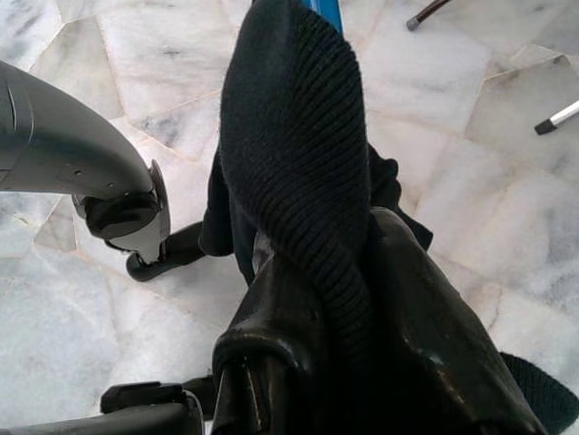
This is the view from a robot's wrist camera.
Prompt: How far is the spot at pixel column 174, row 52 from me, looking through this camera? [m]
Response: 0.953 meters.

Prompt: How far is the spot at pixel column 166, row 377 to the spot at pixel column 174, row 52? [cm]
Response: 72.9 centimeters.

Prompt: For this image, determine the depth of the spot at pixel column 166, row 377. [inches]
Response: 28.2 inches.

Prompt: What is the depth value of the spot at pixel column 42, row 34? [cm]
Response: 99.3 centimeters.

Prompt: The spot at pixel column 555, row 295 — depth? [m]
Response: 0.745 meters.

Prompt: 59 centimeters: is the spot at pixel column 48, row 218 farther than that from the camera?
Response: Yes.

